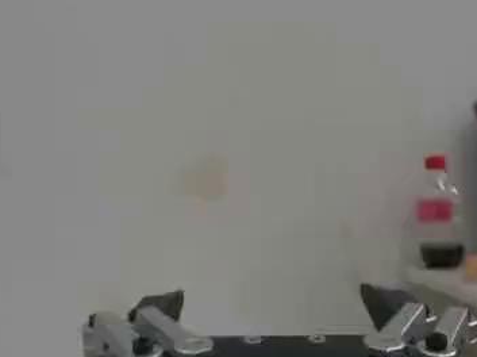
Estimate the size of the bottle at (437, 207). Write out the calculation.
Actual size ≈ 16.6 cm
Endpoints: (433, 156), (442, 268)
Size in pixels = √((442 − 433)² + (268 − 156)²) = 112 px
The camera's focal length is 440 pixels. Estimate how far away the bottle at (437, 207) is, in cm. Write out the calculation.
Distance from the camera = focal length × actual size / size in pixels = 440 × 16.6 / 112 = 65.2 cm
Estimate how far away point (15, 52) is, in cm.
58.8
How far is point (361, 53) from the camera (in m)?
0.70
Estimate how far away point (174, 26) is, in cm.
63.7
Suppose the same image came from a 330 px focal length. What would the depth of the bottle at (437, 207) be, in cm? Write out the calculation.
Distance from the camera = focal length × actual size / size in pixels = 330 × 16.6 / 112 = 48.9 cm
